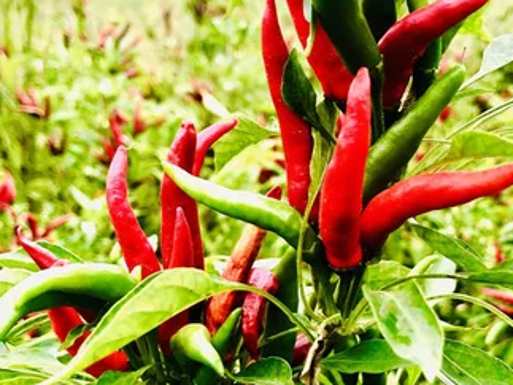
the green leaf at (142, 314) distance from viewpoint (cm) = 32.2
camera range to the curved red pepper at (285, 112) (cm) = 37.9
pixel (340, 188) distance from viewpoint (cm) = 34.7
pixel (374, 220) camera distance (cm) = 36.0
